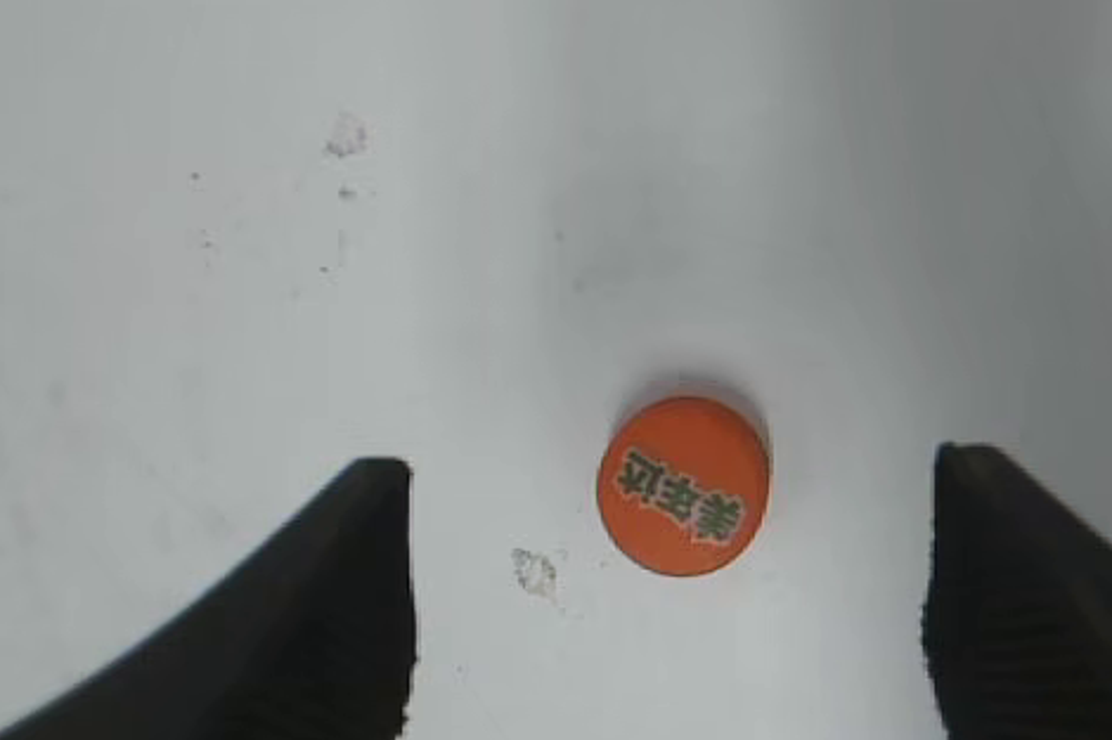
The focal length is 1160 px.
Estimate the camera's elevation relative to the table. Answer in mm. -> The camera is at 195 millimeters.
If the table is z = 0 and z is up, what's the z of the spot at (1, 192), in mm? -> It's 0 millimeters up.
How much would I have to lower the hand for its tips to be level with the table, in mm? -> The tips are 77 millimeters up.
